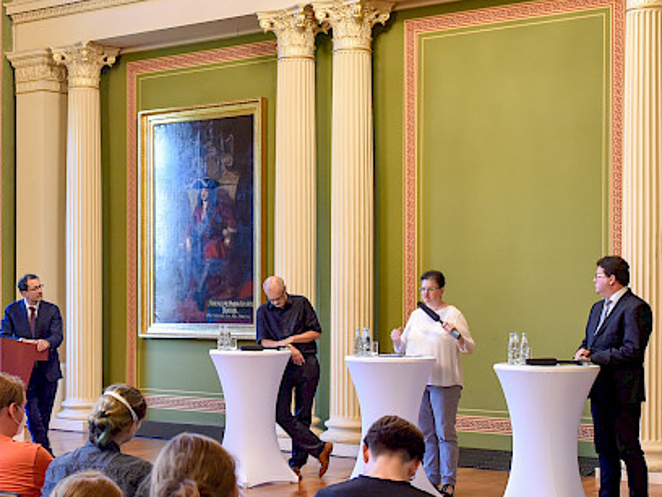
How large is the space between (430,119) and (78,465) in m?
6.65

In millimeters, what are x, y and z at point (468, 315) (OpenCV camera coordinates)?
(1038, 522, 10080)

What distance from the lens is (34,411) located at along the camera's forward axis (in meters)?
9.42

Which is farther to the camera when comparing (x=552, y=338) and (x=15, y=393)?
(x=552, y=338)

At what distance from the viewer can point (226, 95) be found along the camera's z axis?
1137 centimetres

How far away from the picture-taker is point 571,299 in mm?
9605

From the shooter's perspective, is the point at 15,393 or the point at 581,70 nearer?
the point at 15,393

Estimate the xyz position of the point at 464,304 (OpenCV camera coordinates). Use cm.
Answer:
(101, 43, 1006)

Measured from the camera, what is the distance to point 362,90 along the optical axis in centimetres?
1029

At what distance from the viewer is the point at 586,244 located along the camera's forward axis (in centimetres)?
956

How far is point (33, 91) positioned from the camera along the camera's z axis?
11959 millimetres

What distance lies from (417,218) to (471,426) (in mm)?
1666

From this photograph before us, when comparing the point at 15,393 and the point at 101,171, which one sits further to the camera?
the point at 101,171

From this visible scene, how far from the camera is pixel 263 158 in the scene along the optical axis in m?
11.1

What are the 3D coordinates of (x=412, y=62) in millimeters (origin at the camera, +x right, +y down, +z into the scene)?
(625, -1452, 10336)

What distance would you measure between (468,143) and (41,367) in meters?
3.67

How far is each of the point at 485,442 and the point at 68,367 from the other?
13.2 feet

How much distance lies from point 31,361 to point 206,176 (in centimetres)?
275

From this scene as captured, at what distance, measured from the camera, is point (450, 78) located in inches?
400

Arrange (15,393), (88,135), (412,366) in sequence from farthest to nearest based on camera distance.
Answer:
(88,135) → (412,366) → (15,393)

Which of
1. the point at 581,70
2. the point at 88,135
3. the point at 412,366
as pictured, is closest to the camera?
the point at 412,366

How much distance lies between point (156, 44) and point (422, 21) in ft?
8.74

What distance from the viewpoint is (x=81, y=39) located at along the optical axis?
1161cm
